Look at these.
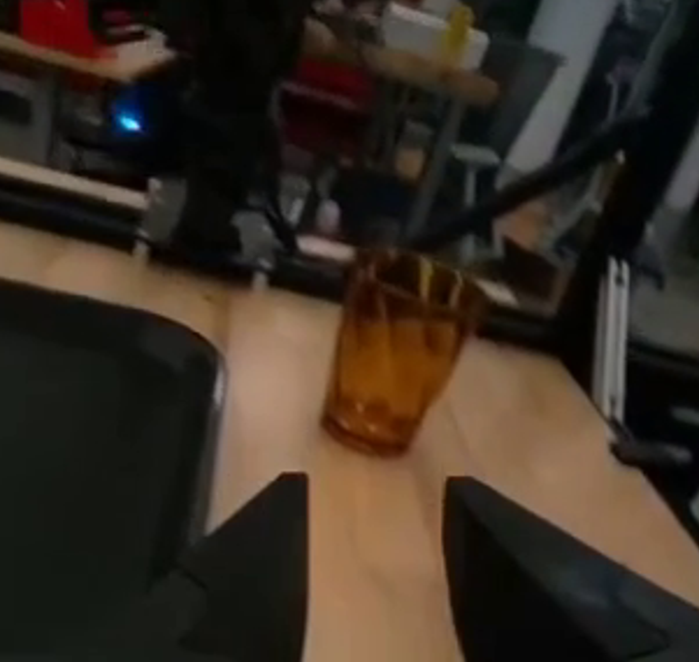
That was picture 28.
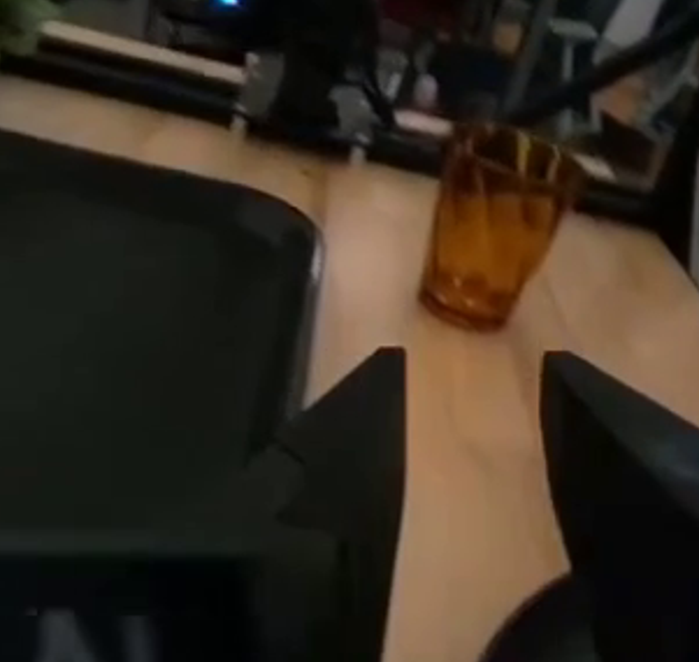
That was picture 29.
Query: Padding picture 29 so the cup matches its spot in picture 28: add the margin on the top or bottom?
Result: Top.
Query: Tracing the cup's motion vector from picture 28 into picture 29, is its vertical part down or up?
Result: Up.
